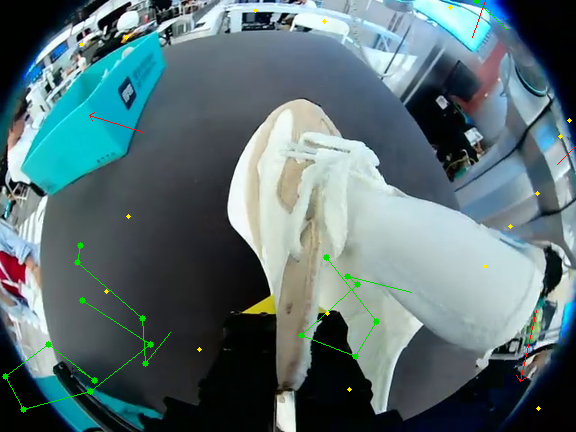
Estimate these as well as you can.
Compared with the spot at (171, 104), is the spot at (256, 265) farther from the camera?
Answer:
nope
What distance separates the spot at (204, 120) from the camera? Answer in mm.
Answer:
268
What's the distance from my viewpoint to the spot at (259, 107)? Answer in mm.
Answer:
290
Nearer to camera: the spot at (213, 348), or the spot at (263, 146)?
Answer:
spot at (263, 146)
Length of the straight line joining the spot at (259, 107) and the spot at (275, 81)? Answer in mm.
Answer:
106
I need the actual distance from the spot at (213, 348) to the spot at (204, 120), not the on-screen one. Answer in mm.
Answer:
335
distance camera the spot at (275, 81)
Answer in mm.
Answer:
326
